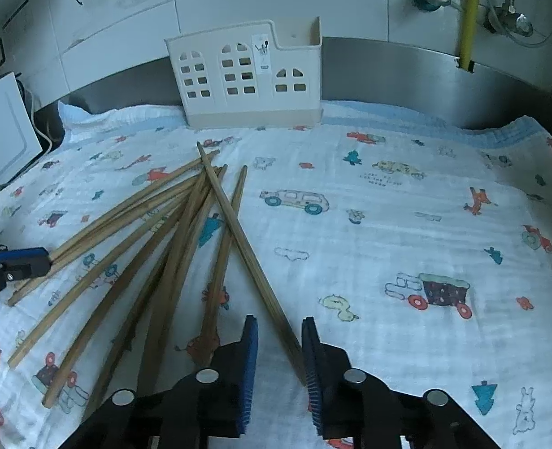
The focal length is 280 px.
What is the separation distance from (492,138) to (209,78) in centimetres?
38.6

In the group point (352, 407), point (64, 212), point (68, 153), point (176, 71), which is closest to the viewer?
point (352, 407)

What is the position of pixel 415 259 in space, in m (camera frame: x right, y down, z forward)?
(0.090, 0.021, 0.162)

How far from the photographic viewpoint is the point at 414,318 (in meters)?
0.131

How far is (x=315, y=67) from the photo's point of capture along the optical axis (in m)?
0.285

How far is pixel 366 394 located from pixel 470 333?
10.0 centimetres

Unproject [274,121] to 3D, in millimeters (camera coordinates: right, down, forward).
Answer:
(-2, -133, 340)

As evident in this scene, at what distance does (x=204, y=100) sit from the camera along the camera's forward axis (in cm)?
33.7

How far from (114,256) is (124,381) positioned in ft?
0.341

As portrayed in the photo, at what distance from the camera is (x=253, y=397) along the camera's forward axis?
0.109 meters

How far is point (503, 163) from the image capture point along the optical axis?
0.255m

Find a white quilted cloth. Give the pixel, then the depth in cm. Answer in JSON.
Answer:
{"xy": [389, 228], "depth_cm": 18.5}

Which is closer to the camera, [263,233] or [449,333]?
[449,333]

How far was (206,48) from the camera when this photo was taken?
0.279 metres

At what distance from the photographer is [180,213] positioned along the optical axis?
21.6 centimetres

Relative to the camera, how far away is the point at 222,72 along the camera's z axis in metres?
0.301

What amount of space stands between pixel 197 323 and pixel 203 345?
0.047 ft

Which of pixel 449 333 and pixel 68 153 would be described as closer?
pixel 449 333
